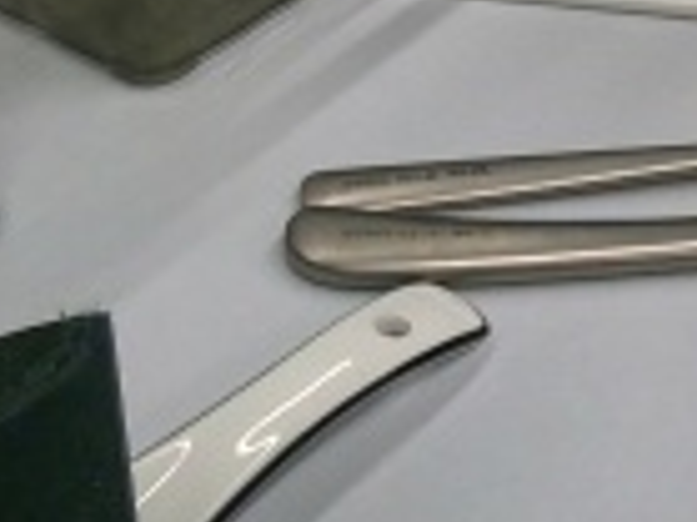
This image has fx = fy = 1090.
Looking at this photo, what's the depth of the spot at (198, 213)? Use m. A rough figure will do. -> 0.23 meters
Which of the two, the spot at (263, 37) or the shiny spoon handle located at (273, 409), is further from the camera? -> the spot at (263, 37)
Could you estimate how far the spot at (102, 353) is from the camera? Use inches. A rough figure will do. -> 3 inches
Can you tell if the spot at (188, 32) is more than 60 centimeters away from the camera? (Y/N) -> N
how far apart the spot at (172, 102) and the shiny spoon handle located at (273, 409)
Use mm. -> 96 millimeters
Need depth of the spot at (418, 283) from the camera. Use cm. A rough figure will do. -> 21 centimeters
